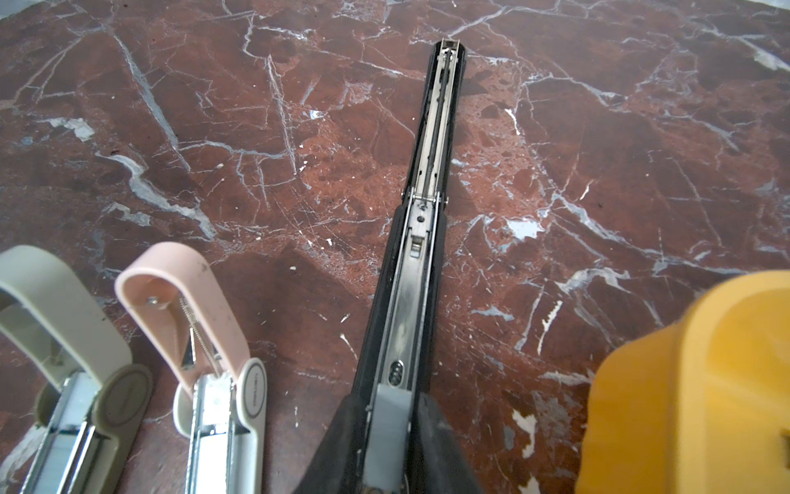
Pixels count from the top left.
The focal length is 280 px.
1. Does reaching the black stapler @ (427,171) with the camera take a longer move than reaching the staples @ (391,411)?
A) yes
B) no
A
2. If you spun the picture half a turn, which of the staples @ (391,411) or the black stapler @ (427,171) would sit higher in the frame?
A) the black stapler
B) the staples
B
